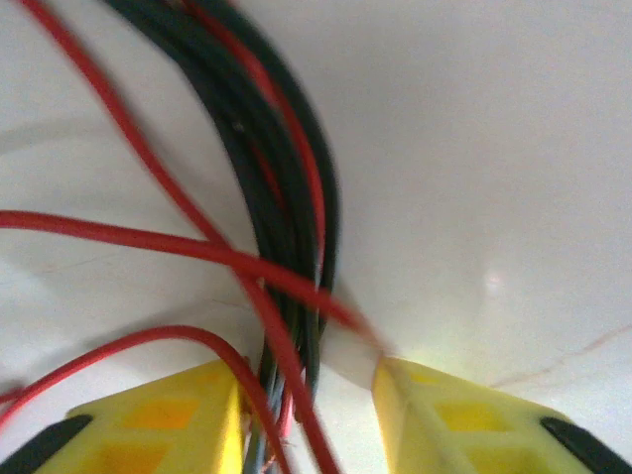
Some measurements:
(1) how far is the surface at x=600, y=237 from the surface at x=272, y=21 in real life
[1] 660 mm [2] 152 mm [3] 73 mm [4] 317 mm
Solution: 3
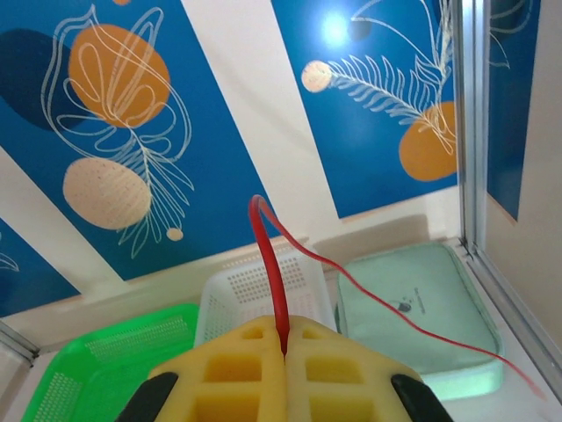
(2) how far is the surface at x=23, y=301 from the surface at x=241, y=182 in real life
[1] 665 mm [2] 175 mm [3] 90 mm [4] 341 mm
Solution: 1
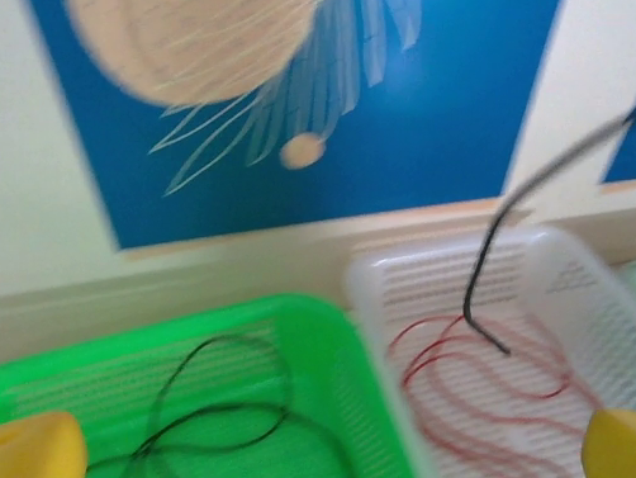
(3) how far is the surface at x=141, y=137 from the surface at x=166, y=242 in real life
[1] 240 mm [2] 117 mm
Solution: 2
